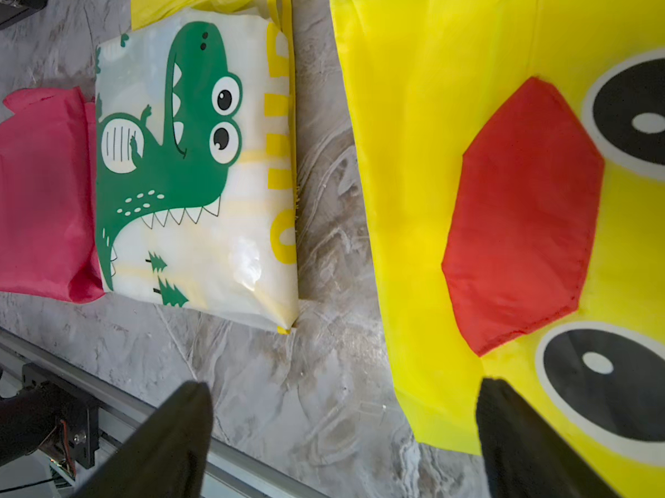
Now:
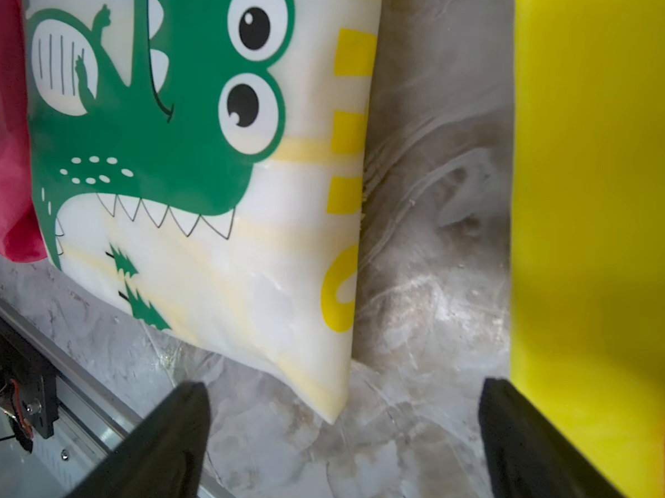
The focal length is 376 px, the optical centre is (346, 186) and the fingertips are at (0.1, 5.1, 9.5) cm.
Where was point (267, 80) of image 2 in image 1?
[232, 123]
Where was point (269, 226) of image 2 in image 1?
[239, 201]
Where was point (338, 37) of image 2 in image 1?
[264, 97]
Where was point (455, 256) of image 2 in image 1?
[349, 210]
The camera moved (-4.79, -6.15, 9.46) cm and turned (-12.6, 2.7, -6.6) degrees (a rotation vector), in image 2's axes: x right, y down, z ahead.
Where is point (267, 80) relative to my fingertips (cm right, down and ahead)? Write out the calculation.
Same point in image 1: (232, 123)
Lens distortion: small
With the camera's turn undone = (232, 123) rotated by (12.6, -2.7, 6.6) degrees = (217, 16)
Shift in y = 16 − 80 = -64 px
Pixels from centre = 16 − 186 = -170 px
Depth = (focal length × move down − pixels from centre × move ahead) / shift = (376 × (-6.15) − (-170) × 9.46) / (-64) = (-2312.4 − (-1608.2)) / (-64) = -704.2 / (-64) = 11.0 cm
Right of the camera ≈ -2.3 cm
Down from the camera ≈ -2.9 cm
From the fingertips = (right, down, depth) − fingertips = (-2.3, -2.9, 11.0) − (0.1, 5.1, 9.5) = (-2.4, -8.0, 1.5) cm
Between the fingers? no
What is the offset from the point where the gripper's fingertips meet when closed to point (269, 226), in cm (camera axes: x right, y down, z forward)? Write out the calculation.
Same point in image 1: (239, 201)
Lens distortion: small
With the camera's turn undone = (239, 201) rotated by (12.6, -2.7, 6.6) degrees = (221, 103)
Shift in y = 103 − 226 = -123 px
Pixels from centre = 103 − 186 = -83 px
Depth = (focal length × move down − pixels from centre × move ahead) / shift = (376 × (-6.15) − (-83) × 9.46) / (-123) = (-2312.4 − (-785.18)) / (-123) = -1527.22 / (-123) = 12.4 cm
Right of the camera = (x − centre x) × depth / focal length = (269 − 346) × 12.4 / 376 = -2.5 cm
Down from the camera = (y − centre y) × depth / focal length = (226 − 186) × 12.4 / 376 = 1.3 cm
From the fingertips = (right, down, depth) − fingertips = (-2.5, 1.3, 12.4) − (0.1, 5.1, 9.5) = (-2.6, -3.8, 2.9) cm
Between the fingers? no
